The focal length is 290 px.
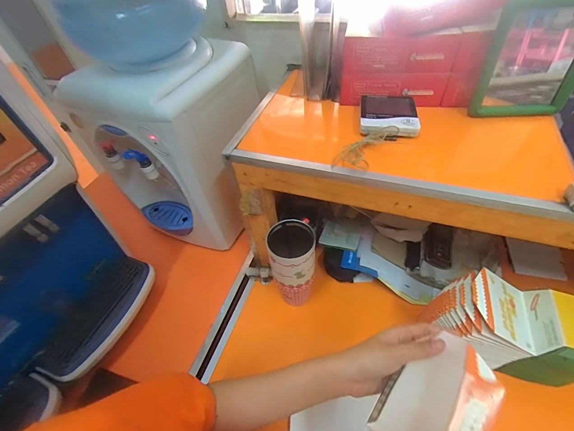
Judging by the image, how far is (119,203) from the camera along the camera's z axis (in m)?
1.201

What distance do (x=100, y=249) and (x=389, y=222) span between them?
66.1cm

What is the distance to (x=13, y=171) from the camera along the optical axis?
39.9 centimetres

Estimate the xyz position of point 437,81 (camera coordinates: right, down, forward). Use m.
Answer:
(0.254, -0.227, 0.489)

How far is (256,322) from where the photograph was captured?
0.662 metres

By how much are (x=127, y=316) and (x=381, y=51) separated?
2.319 ft

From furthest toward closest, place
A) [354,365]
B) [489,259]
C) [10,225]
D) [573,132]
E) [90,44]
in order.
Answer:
1. [489,259]
2. [90,44]
3. [573,132]
4. [10,225]
5. [354,365]

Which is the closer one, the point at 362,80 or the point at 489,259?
the point at 362,80

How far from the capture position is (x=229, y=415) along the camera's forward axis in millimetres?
357

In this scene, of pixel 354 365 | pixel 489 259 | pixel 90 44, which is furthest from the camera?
pixel 489 259

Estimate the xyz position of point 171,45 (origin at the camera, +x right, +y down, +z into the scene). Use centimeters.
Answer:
(-22.5, -33.2, 56.4)

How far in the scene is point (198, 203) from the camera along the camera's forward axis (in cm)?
66.8

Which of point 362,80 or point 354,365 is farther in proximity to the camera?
point 362,80

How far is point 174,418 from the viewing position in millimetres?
287

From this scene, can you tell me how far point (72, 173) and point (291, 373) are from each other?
0.444 metres

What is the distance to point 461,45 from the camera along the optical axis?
0.445 meters

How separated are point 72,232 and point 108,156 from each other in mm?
178

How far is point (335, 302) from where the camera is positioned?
0.689m

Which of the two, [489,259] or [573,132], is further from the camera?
[489,259]

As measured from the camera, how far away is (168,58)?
1.810 ft

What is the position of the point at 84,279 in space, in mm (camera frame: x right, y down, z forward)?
(-441, 139, 629)

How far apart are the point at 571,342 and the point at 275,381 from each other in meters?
0.440

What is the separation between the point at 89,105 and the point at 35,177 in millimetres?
256
